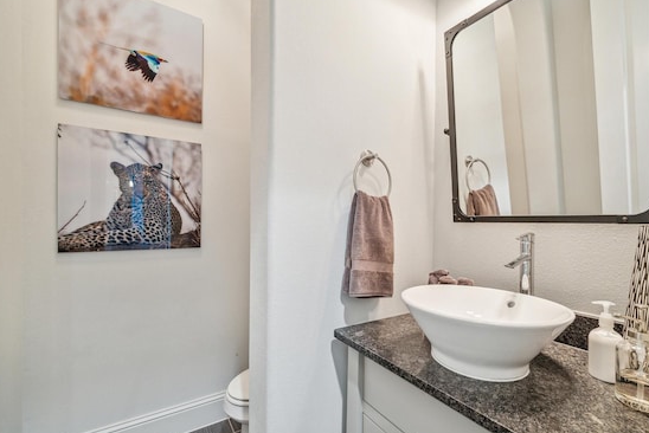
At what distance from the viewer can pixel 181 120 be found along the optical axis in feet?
5.61

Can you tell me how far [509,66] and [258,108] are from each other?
3.10 feet

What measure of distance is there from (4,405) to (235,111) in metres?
1.71

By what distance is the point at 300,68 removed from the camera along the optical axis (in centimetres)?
97

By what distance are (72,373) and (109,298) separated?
0.37m

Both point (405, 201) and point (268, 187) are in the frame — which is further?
point (405, 201)

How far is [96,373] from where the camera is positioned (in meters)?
1.48

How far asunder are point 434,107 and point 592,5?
0.59 metres

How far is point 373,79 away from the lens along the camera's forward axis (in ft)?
3.75

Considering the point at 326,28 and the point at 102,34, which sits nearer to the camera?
the point at 326,28

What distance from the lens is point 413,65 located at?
1279mm

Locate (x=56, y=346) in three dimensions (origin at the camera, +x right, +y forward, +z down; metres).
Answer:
(-1.25, 1.41, 0.62)

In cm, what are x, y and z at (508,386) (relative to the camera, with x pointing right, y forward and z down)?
(43, 61, 40)

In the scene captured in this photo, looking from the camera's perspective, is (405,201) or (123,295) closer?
(405,201)

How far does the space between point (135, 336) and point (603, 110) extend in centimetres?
221

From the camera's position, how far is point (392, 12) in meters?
1.22

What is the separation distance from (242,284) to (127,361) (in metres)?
0.69

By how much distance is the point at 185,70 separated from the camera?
5.65ft

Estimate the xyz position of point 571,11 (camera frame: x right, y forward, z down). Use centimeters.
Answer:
(80, 90, -66)

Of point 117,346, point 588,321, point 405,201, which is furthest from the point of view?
point 117,346

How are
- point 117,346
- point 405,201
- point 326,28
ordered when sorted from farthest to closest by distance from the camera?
point 117,346 → point 405,201 → point 326,28

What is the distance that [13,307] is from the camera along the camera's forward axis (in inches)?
50.3

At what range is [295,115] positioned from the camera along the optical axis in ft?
3.13
